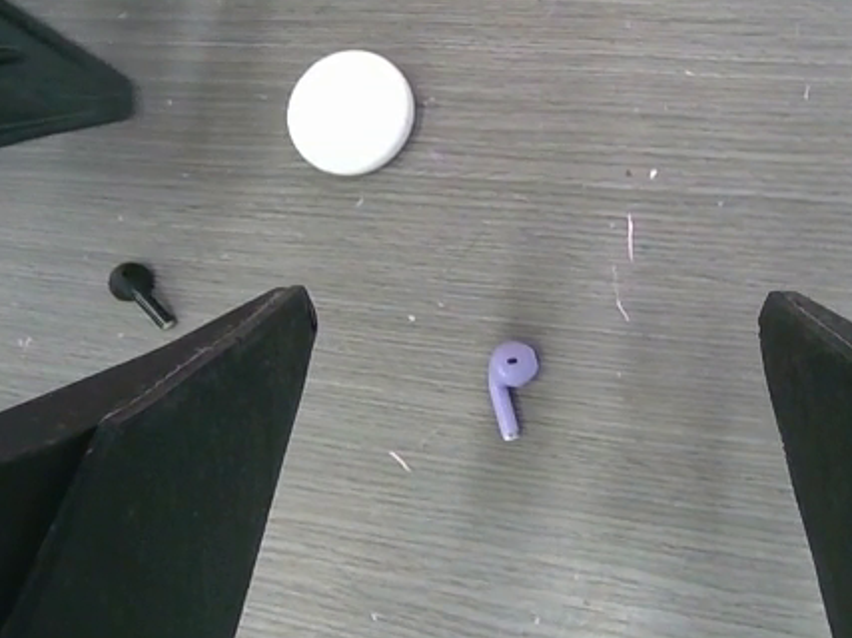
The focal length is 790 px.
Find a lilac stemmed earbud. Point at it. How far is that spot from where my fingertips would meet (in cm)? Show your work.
Where the fingertips would meet: at (532, 308), depth ≈ 14.9 cm
Lilac stemmed earbud: at (511, 365), depth ≈ 26.9 cm
Ahead = object depth − fingertip depth = 26.9 − 14.9 = 12.0 cm
Right of the fingertips ≈ -0.9 cm
Down from the fingertips ≈ 3.4 cm
Straight-line distance = √(ahead² + right² + down²) = √(12.0² + (-0.9)² + 3.4²) = 12.5 cm
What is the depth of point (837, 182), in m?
0.274
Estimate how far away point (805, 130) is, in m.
0.281
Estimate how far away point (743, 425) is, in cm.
25.9
